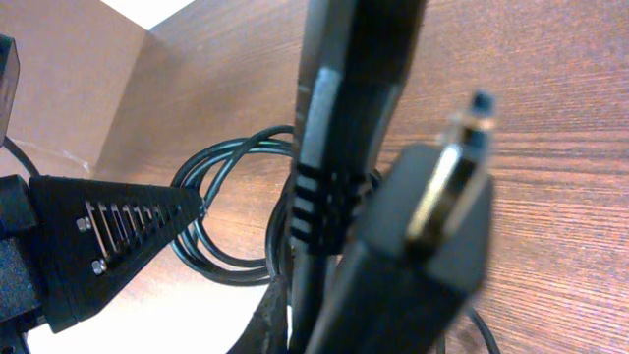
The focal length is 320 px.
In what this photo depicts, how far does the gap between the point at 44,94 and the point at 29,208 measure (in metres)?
0.823

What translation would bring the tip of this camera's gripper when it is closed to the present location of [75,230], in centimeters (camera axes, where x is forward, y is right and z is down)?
(4.5, -10.5, -1.1)

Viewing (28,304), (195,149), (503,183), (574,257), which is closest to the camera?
(28,304)

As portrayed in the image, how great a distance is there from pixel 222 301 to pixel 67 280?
0.247 m

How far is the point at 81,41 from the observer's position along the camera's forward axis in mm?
781

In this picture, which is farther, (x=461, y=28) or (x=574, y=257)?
(x=461, y=28)

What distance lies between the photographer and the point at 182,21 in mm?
749

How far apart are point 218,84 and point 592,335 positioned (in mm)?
531

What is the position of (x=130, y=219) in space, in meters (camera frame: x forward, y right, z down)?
(0.161, -0.092, 0.022)

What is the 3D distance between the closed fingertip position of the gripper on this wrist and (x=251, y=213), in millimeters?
293

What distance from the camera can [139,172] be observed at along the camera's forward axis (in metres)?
0.625

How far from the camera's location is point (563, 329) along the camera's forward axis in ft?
0.587

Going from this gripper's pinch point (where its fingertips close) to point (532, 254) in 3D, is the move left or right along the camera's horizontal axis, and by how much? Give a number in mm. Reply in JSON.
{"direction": "right", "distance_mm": 138}

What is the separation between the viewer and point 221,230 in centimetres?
40.3

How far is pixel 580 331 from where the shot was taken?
0.175 meters

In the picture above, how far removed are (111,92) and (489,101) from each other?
0.906 meters

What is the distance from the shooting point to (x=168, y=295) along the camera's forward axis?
43.4 centimetres

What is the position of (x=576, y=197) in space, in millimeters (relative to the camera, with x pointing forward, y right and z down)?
(193, 162, 13)

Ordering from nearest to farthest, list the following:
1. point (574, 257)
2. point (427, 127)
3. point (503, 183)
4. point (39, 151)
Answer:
1. point (574, 257)
2. point (503, 183)
3. point (427, 127)
4. point (39, 151)

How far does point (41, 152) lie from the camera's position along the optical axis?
0.737 metres

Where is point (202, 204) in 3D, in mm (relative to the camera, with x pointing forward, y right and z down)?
(195, -66, 17)

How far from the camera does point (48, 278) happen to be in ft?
0.430

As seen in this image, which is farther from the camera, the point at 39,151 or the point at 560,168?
the point at 39,151

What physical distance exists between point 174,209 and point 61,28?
858 mm

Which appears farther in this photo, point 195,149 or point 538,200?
point 195,149

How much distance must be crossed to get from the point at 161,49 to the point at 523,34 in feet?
2.541

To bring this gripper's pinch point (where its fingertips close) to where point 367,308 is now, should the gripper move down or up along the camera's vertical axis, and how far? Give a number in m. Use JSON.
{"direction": "up", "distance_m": 0.017}
